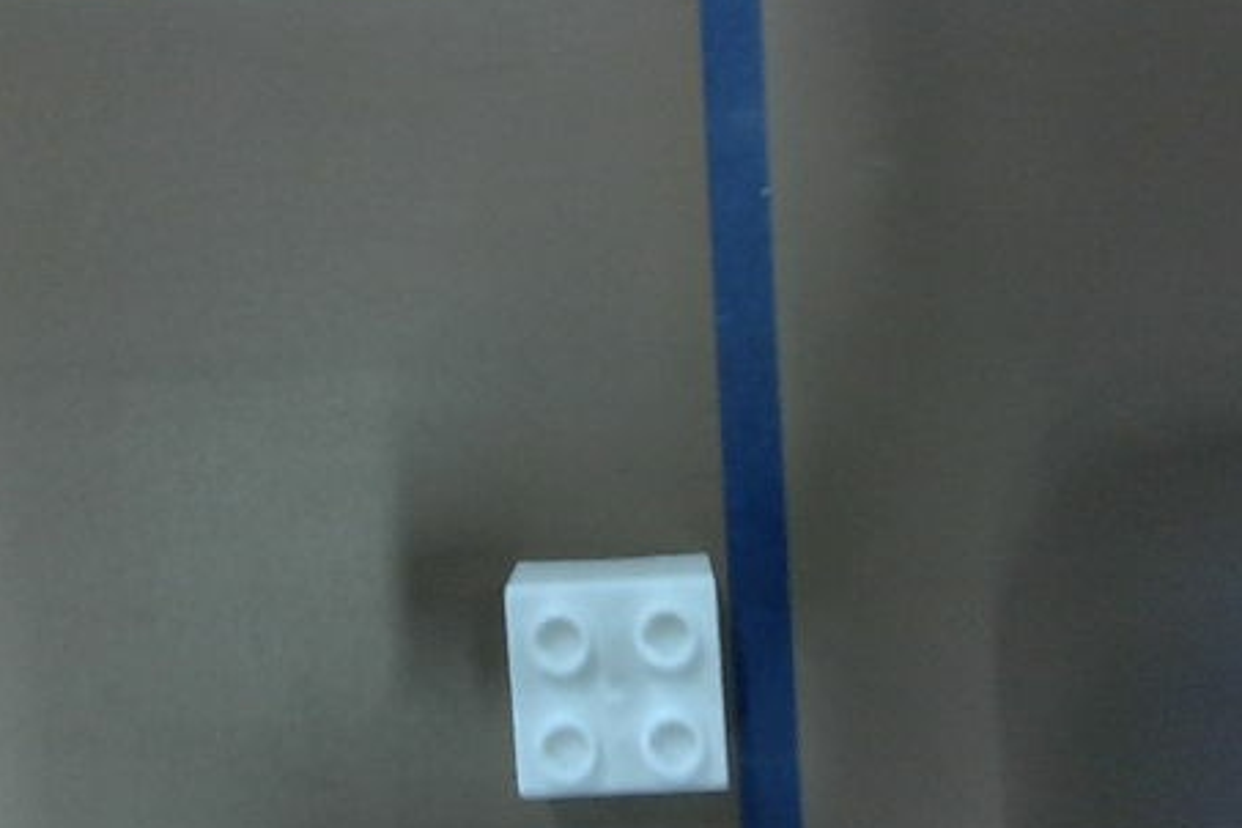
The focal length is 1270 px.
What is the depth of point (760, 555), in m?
0.181
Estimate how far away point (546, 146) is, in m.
0.177
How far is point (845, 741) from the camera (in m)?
0.182
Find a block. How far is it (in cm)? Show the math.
Position in the image: (618, 651)
Edges: (610, 561), (622, 794)
Apparent span = sqrt((622 - 610)^2 + (794 - 561)^2) = 233 px
Actual span ≈ 3.1 cm
Distance from the camera = focal length * actual span / apparent span = 1270 * 3.1 / 233 = 16.9 cm
